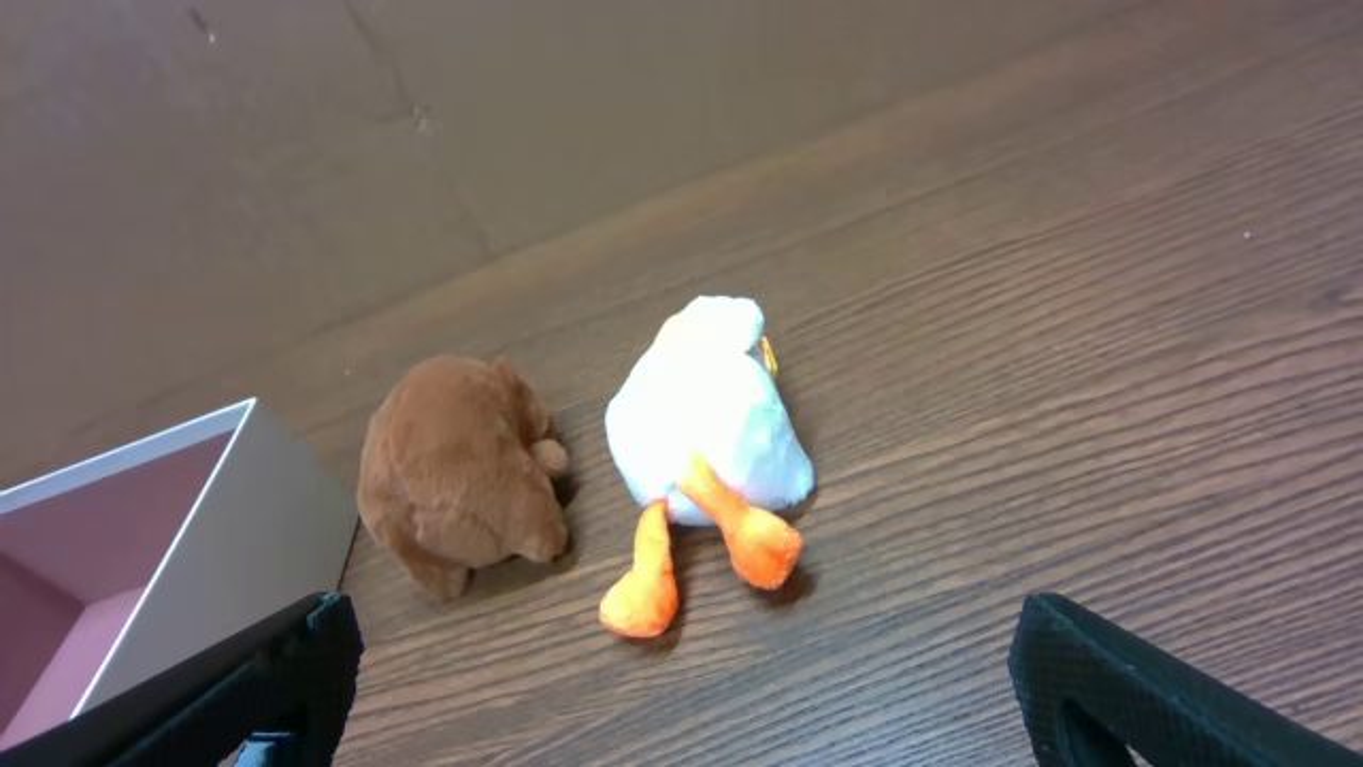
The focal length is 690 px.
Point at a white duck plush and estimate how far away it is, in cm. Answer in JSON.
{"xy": [708, 454], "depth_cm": 27.0}
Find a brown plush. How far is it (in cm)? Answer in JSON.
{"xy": [461, 461], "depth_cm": 28.8}
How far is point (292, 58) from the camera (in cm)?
50.0
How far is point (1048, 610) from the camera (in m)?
0.084
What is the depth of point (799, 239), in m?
0.469
